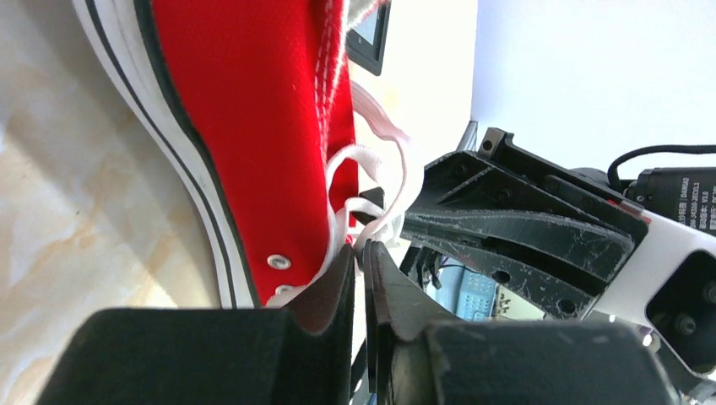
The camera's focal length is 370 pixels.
**So how far away from us is the surface at <312, 79> in this picture, in cm? Digits only.**
8.8

**The surface at <694, 387> vs the surface at <328, 208>: is the first one nearer the camera? (yes/no)**
no

**So how far away from us is the surface at <187, 76> in this picture, in cm? Digits only.**
8.3

**How far is the surface at <152, 257> from me, looking through this camera, in cm? Digits only.**
13.7

**Give me the range from the camera to the surface at <299, 151>. Use cm. Digits only.**
9.8

**What's the distance from my viewpoint to the surface at <319, 64>, in cm? Digits only.**
8.8

